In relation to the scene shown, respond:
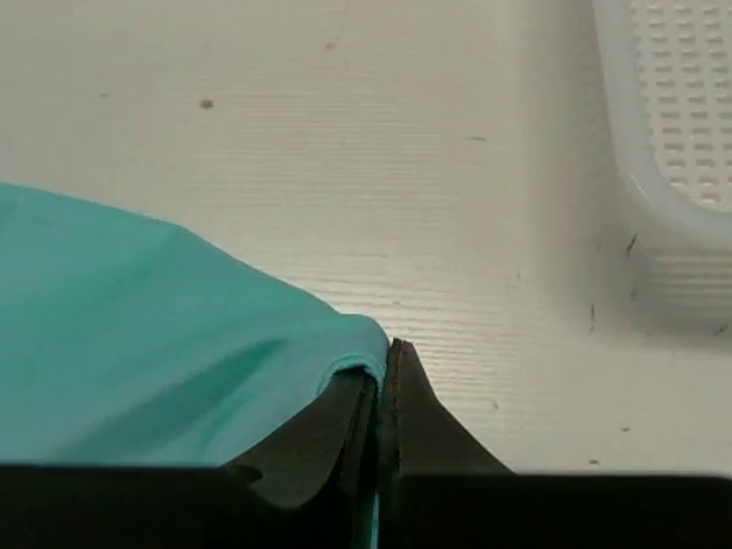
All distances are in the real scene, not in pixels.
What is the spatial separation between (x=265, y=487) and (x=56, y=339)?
246 millimetres

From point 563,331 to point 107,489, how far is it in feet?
0.98

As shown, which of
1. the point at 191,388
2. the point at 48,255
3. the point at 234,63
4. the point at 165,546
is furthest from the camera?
the point at 234,63

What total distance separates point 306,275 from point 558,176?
0.463 ft

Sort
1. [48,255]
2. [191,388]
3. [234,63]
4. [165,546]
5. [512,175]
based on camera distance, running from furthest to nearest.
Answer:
[234,63], [512,175], [48,255], [191,388], [165,546]

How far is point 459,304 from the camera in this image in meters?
0.32

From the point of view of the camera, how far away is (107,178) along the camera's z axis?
13.57 inches

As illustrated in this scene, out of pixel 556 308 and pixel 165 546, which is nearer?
pixel 165 546

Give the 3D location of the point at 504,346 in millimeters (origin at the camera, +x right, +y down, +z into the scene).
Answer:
(68, 35, 310)

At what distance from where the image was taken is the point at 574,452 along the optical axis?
0.29m

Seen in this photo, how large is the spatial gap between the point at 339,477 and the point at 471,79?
1.025ft

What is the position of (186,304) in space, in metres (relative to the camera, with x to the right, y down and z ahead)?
(-0.076, 0.013, 0.280)

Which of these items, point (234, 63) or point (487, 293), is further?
point (234, 63)

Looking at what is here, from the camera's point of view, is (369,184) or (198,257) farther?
(369,184)

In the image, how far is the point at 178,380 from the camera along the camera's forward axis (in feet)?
0.88

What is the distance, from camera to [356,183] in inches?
13.31

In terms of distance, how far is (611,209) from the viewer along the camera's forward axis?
12.89 inches

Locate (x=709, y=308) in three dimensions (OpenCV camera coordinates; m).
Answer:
(0.173, 0.017, 0.310)

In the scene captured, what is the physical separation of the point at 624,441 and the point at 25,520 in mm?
303

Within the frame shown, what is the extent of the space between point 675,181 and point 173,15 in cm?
29.0

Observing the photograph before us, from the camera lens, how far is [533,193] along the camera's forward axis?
33.2 cm

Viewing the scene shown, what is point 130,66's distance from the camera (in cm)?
36.4

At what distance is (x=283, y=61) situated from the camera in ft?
1.19
